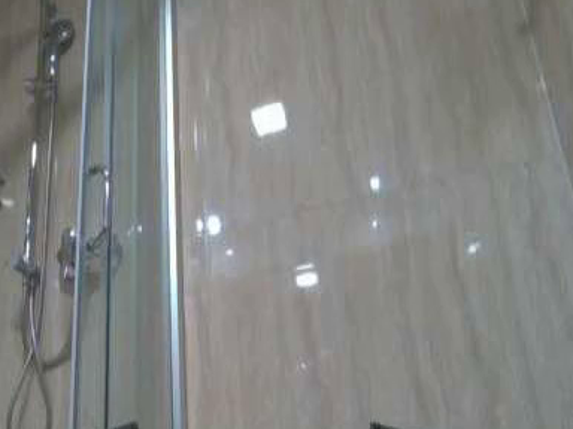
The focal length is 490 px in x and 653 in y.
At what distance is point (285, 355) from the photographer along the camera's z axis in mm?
1348

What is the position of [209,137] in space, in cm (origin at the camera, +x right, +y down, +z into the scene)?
(-25.9, -19.0, 161.7)

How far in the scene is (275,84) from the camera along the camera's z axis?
64.86 inches

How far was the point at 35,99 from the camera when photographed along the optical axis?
5.783 ft

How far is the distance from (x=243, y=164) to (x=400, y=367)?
665mm

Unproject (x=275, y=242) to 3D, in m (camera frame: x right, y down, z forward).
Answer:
(-0.038, 0.063, 1.467)

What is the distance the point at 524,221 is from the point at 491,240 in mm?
93

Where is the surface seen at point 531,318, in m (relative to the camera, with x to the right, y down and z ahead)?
(0.620, 0.202, 1.301)

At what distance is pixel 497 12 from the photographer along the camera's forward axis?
160.8cm

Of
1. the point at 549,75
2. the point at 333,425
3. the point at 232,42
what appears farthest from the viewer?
the point at 232,42

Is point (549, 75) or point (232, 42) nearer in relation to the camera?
point (549, 75)

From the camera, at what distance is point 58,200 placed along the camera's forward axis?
162.5cm

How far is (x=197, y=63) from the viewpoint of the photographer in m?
1.72

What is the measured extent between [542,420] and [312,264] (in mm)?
640

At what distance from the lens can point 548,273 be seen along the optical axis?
1332mm

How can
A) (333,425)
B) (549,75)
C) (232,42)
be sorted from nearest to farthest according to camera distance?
(333,425) → (549,75) → (232,42)

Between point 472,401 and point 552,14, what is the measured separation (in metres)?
0.80

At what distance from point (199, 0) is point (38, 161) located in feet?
2.40

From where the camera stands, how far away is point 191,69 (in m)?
1.72

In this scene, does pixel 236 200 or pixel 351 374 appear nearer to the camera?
pixel 351 374

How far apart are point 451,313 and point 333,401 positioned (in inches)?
14.07

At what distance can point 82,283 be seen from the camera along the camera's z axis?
100.5 cm
